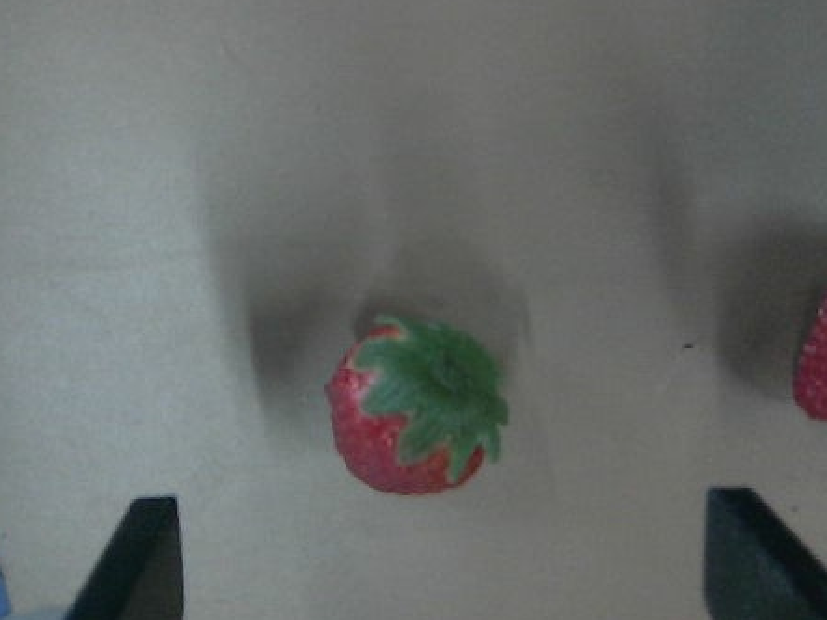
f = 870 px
Edge to edge, how wide is the strawberry at <420, 412>?
Answer: 0.032m
distance from camera to the strawberry at <420, 412>?
Answer: 0.150m
